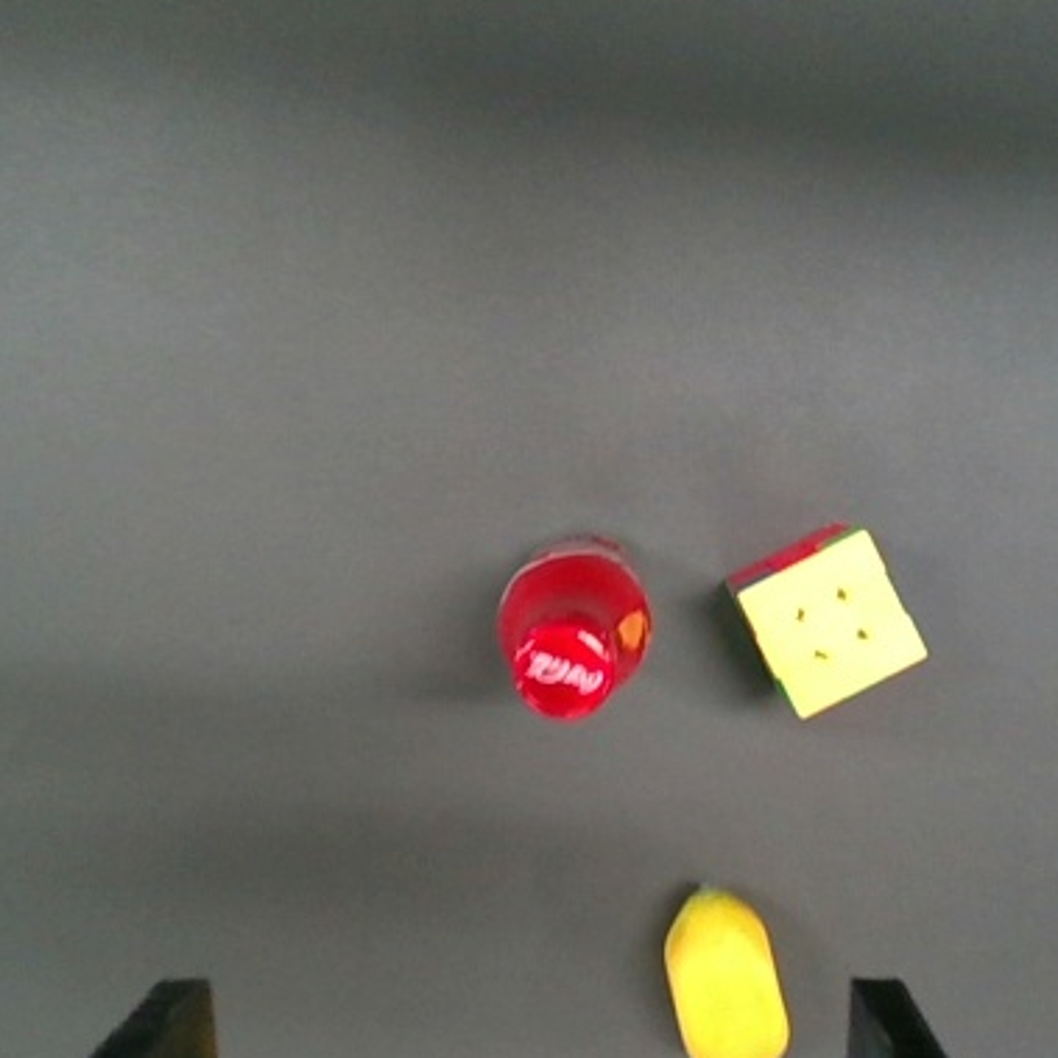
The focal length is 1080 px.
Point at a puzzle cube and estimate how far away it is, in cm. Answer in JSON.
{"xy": [819, 601], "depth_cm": 41.6}
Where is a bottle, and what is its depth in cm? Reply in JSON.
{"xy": [570, 621], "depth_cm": 30.0}
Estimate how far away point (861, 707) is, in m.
0.478
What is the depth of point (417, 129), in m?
0.443
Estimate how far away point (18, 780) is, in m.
0.488
